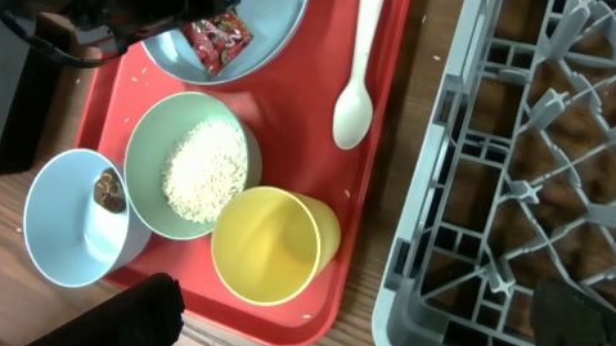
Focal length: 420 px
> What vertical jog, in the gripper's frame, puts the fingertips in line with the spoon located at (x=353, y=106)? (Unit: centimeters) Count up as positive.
-4.4
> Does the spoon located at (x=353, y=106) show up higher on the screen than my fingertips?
Yep
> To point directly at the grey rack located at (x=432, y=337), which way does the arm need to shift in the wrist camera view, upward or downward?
down
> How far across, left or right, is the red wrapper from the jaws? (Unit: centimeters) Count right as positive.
-12.3
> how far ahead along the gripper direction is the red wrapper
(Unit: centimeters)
30.7
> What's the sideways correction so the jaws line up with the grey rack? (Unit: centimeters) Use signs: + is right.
4.9
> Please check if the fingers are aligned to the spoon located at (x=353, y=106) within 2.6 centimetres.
Nope
